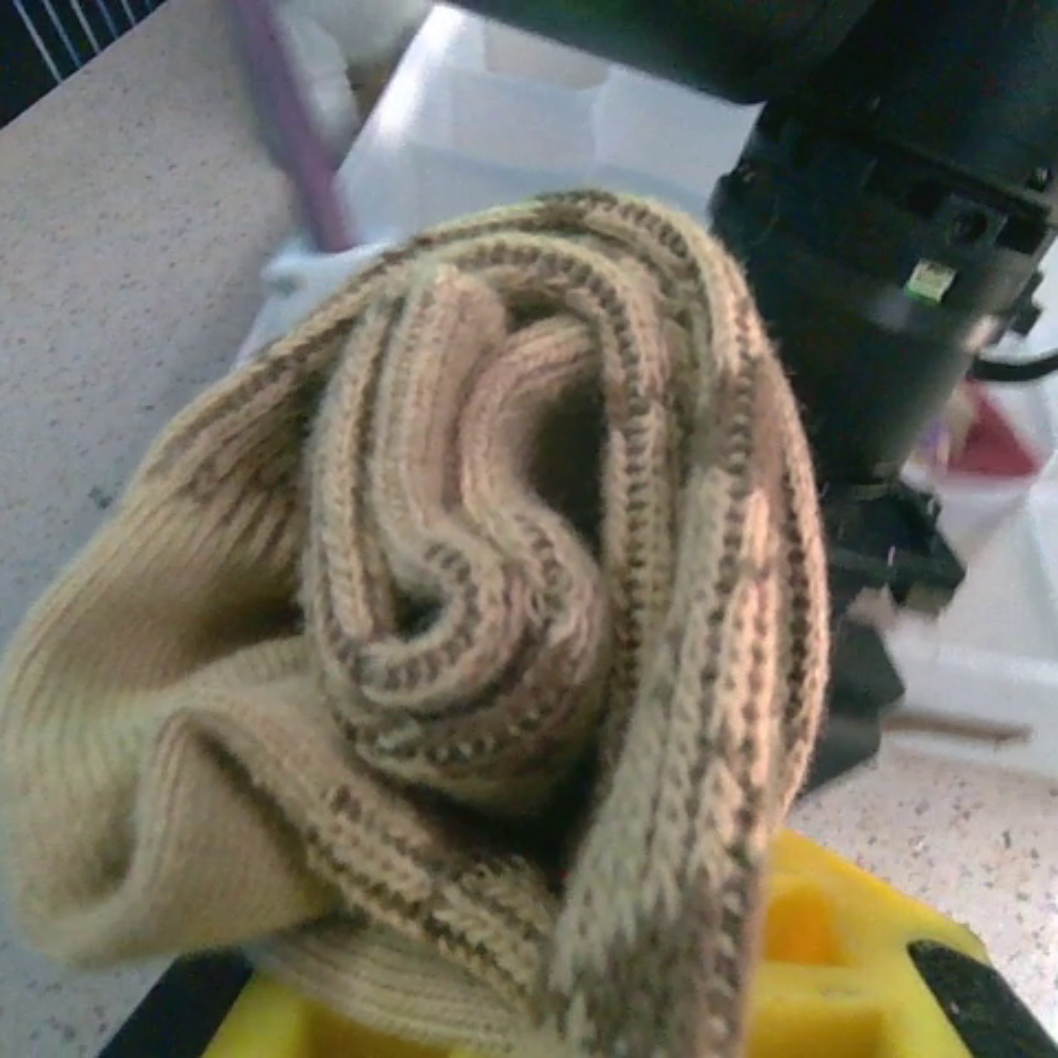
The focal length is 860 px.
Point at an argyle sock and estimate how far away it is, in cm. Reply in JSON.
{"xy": [463, 640], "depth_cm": 5.6}
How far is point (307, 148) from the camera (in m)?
0.472
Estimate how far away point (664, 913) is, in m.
0.052
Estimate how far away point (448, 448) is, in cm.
6.4
